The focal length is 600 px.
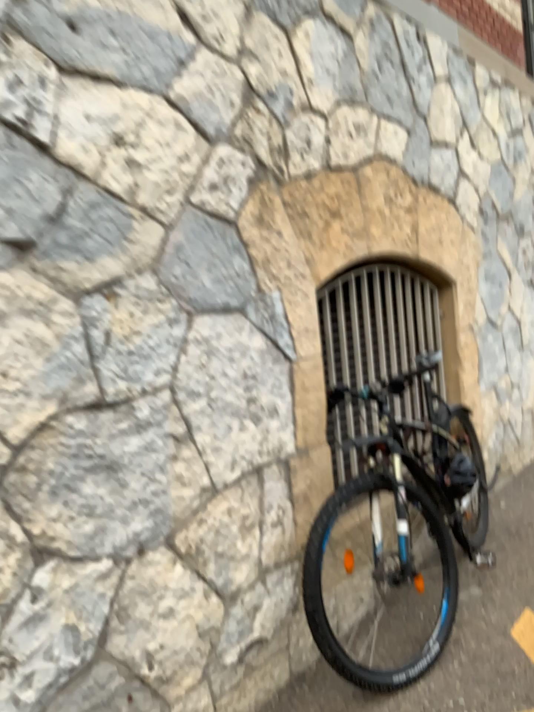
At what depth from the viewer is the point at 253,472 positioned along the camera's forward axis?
2043 mm

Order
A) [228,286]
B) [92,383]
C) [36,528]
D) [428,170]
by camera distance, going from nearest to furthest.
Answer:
[36,528] → [92,383] → [228,286] → [428,170]

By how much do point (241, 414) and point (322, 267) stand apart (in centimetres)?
73

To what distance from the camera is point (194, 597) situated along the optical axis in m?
1.81

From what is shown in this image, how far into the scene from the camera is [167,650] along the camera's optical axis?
1.73m

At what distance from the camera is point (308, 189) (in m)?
2.32

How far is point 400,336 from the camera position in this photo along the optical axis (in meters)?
3.07

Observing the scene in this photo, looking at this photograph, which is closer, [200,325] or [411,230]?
[200,325]

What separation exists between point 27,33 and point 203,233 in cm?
71

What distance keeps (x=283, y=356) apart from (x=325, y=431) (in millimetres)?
349

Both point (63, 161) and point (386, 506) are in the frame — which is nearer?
point (63, 161)

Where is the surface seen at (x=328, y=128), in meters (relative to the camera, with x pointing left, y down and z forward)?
(-0.26, -0.90, 2.44)

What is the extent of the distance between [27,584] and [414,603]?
1.70m

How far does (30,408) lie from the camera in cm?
143

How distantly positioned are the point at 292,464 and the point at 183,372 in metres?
0.63

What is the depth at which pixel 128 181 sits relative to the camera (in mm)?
1673

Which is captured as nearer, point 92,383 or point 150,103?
point 92,383

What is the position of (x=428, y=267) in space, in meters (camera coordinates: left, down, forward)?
(-0.86, -0.43, 3.17)

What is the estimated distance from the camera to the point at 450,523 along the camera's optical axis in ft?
7.87

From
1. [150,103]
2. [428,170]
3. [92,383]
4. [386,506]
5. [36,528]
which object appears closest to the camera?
[36,528]

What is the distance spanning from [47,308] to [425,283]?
2.28m

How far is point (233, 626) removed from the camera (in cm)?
194

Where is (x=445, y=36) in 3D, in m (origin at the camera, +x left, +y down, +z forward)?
(-1.01, -1.76, 3.37)
